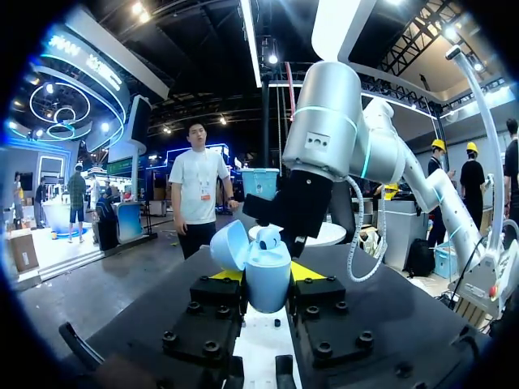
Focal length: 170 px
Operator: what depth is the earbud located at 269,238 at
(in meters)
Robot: It's about 0.096 m away.
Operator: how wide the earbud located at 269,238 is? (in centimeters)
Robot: Probably around 1.4 cm.
